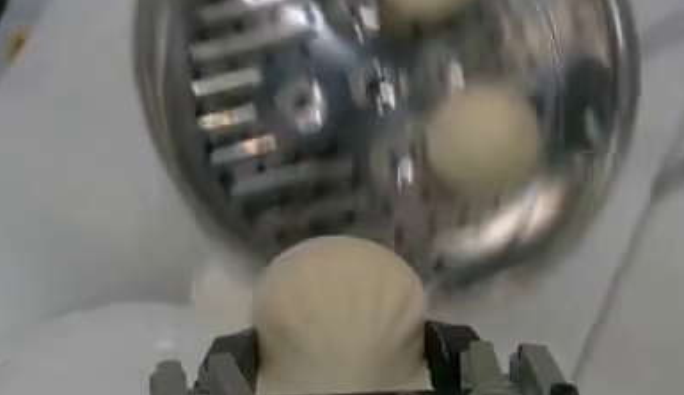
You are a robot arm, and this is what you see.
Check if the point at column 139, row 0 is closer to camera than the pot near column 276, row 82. yes
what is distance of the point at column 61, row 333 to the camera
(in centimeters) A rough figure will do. 47 cm
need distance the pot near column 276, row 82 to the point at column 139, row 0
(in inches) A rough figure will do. 4 in
